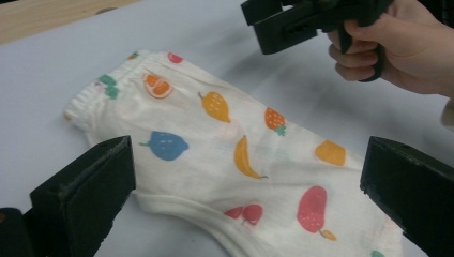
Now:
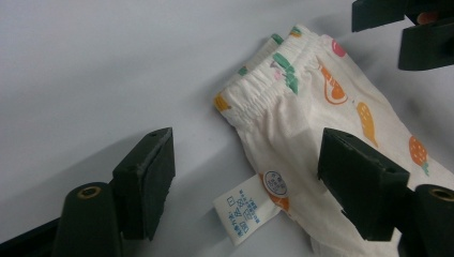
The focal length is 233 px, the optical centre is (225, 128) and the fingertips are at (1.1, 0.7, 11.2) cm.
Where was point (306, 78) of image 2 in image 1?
[129, 86]
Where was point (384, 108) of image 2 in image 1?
[235, 92]
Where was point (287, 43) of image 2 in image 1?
[121, 65]
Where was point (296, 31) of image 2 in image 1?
[134, 55]
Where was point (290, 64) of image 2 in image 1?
[114, 80]
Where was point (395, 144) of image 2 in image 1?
[250, 116]
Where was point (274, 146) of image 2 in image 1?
[99, 136]
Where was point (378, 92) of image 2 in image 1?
[222, 81]
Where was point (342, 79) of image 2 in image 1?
[177, 79]
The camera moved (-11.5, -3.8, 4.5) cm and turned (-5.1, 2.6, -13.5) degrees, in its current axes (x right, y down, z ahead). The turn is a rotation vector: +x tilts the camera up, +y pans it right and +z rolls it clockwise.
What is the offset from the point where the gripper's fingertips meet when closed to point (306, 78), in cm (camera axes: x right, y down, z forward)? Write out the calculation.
Match in image 1: (129, 86)
Lens distortion: small
Corrected for the turn = (129, 86) rotated by (5.1, -2.6, 13.5) degrees = (130, 40)
Parallax in x = 130 - 306 = -176 px
Pixels from centre = 130 - 225 = -95 px
Depth = (focal length · move right - pixels from centre · move ahead) / parallax = (233 · (-11.5) - (-95) · 4.5) / (-176) = (-2679.5 - (-427.5)) / (-176) = -2252 / (-176) = 12.8 cm
Right of the camera = (x - centre x) · depth / focal length = (306 - 225) · 12.8 / 233 = 4.4 cm
Down from the camera = (y - centre y) · depth / focal length = (78 - 128) · 12.8 / 233 = -2.7 cm
Offset = (right, down, depth) - fingertips = (4.4, -2.7, 12.8) - (1.1, 0.7, 11.2) = (3.3, -3.4, 1.6) cm
If I closed now, would that point be between the fingertips? no
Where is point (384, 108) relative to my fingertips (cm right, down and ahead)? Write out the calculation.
Match in image 1: (235, 92)
Lens distortion: small
Corrected for the turn = (235, 92) rotated by (5.1, -2.6, 13.5) degrees = (235, 73)
Parallax in x = 235 - 384 = -149 px
Pixels from centre = 235 - 225 = 10 px
Depth = (focal length · move right - pixels from centre · move ahead) / parallax = (233 · (-11.5) - 10 · 4.5) / (-149) = (-2679.5 - 45) / (-149) = -2724.5 / (-149) = 18.3 cm
Right of the camera ≈ 12.7 cm
Down from the camera ≈ -1.5 cm
Offset = (right, down, depth) - fingertips = (12.7, -1.5, 18.3) - (1.1, 0.7, 11.2) = (11.6, -2.2, 7.1) cm
If I closed now, would that point be between the fingertips? no
